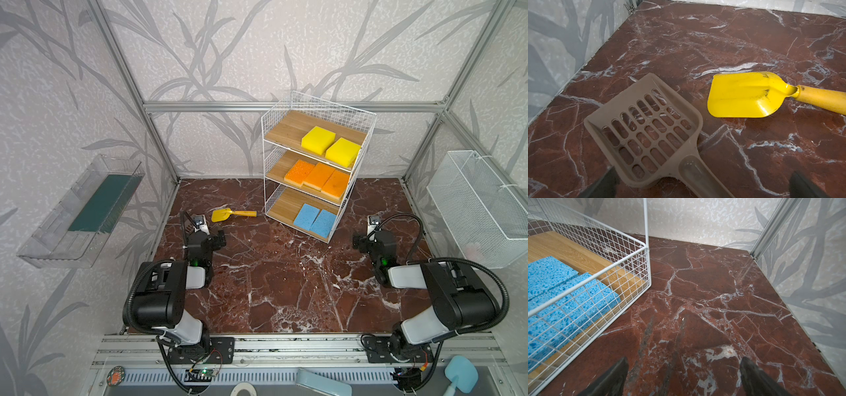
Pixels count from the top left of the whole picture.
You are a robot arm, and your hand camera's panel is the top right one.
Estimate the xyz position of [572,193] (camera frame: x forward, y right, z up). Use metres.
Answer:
(0.179, -0.102, -0.079)

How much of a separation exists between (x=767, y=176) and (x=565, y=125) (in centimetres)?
22.7

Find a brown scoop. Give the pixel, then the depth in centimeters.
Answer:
(647, 132), 20.6 centimeters

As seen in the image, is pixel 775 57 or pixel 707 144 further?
pixel 775 57

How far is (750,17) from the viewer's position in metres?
0.332

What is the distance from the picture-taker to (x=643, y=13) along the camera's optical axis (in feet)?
1.197

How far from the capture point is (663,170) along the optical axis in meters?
0.159

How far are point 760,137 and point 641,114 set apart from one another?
135 mm

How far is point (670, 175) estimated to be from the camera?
0.156m

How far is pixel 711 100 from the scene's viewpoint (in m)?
0.215

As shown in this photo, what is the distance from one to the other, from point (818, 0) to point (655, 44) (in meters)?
0.355

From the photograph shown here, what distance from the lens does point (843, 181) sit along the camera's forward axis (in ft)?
0.525

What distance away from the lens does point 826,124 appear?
0.192 m

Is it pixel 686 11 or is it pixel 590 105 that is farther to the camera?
pixel 686 11

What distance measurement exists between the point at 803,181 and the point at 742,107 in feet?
0.387

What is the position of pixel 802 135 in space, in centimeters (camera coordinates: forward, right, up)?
(18.8, 12.8, -3.7)

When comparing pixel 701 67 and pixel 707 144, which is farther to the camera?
pixel 701 67

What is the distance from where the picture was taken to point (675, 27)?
32.9 cm
